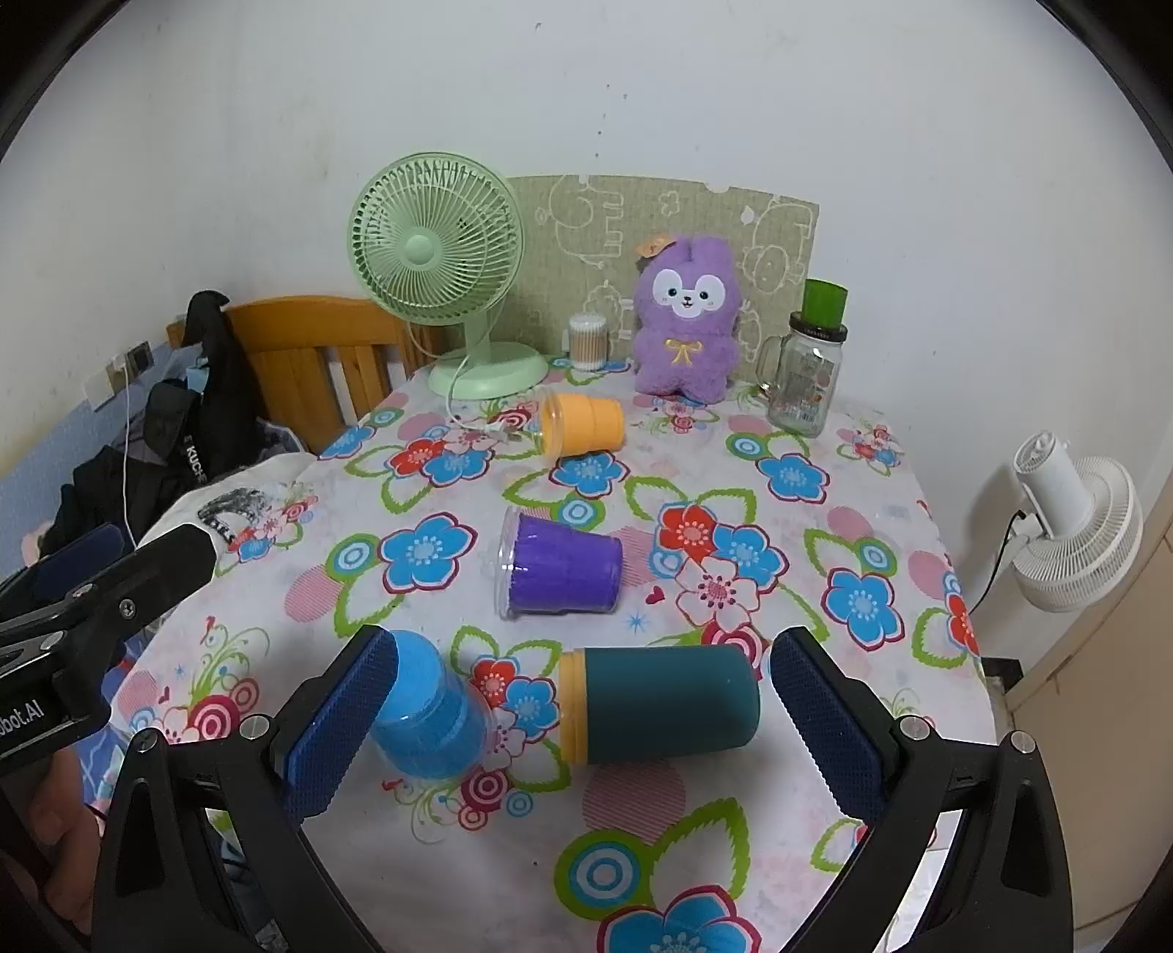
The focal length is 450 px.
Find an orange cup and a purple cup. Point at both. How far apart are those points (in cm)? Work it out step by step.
Orange cup: pixel (581, 423), depth ≈ 42.7 cm
Purple cup: pixel (561, 563), depth ≈ 28.3 cm
Offset in the image plane ≈ 11.4 cm
Depth offset = 42.7 - 28.3 = 14.4 cm
Total distance = √(offset in the image plane² + depth offset²) = √(11.4² + 14.4²) = 18.4 cm
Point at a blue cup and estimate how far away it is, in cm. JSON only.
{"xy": [428, 713], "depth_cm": 18.5}
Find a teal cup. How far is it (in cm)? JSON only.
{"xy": [663, 704], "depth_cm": 21.0}
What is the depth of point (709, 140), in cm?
43.0
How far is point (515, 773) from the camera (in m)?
0.23
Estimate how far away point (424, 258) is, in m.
0.42
